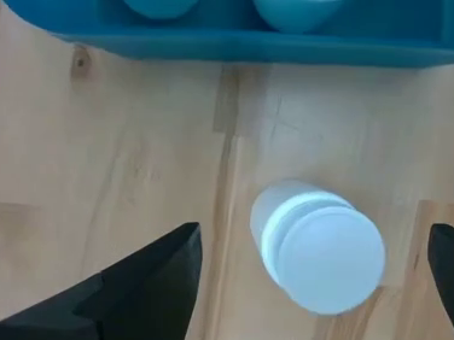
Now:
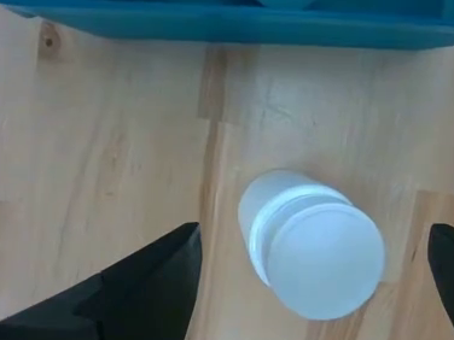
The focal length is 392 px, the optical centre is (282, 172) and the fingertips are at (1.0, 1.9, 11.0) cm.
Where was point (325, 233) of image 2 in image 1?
[329, 234]
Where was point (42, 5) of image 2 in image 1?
[78, 32]
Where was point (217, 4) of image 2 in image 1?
[231, 28]
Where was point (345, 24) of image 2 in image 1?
[348, 48]
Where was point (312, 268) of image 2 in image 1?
[317, 265]
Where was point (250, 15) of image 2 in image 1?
[260, 38]
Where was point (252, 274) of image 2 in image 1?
[265, 275]
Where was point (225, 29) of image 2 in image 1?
[238, 51]
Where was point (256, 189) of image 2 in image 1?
[266, 197]
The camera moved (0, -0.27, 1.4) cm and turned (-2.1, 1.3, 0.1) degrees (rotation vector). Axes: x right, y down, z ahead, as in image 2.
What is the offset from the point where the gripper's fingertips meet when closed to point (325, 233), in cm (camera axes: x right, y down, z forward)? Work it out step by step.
Same point in image 1: (329, 234)
Lens distortion: small
Without the rotation = (329, 234) rotated by (2.1, -1.3, -0.1) degrees = (320, 219)
Disparity in y = 219 − 233 = -14 px
Pixels from centre = 219 − 172 = 47 px
Depth = (focal length × move down − pixels from centre × move ahead) / disparity = (392 × (-0.27) − 47 × 1.4) / (-14) = (-105.84 − 65.8) / (-14) = -171.64 / (-14) = 12.3 cm
Right of the camera = (x − centre x) × depth / focal length = (325 − 282) × 12.3 / 392 = 1.3 cm
Down from the camera = (y − centre y) × depth / focal length = (233 − 172) × 12.3 / 392 = 1.9 cm
From the fingertips = (right, down, depth) − fingertips = (1.3, 1.9, 12.3) − (1.0, 1.9, 11.0) = (0.3, 0.0, 1.3) cm
Between the fingers? maybe
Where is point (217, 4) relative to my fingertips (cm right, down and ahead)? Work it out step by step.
Same point in image 1: (231, 28)
Lens distortion: small
Without the rotation = (231, 28) rotated by (2.1, -1.3, -0.1) degrees = (221, 11)
Disparity in y = 11 − 4 = 7 px, too small to triangulate
Depth by eye ≈ 18.3 cm
Right of the camera = (x − centre x) × depth / focal length = (217 − 282) × 18.3 / 392 = -3.0 cm
Down from the camera = (y − centre y) × depth / focal length = (4 − 172) × 18.3 / 392 = -7.8 cm
From the fingertips = (right, down, depth) − fingertips = (-3.0, -7.8, 18.3) − (1.0, 1.9, 11.0) = (-4.0, -9.7, 7.3) cm
Between the fingers? no
